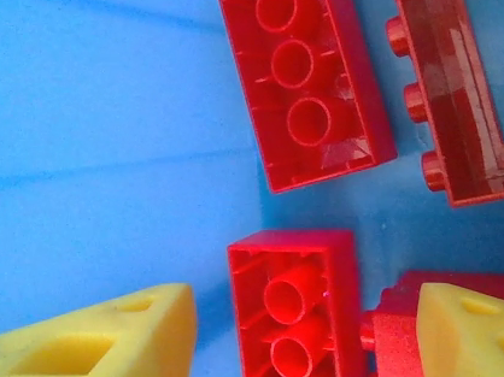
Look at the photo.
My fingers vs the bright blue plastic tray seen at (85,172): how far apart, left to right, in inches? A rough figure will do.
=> left 2
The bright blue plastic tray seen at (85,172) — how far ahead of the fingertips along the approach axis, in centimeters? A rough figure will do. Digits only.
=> 2
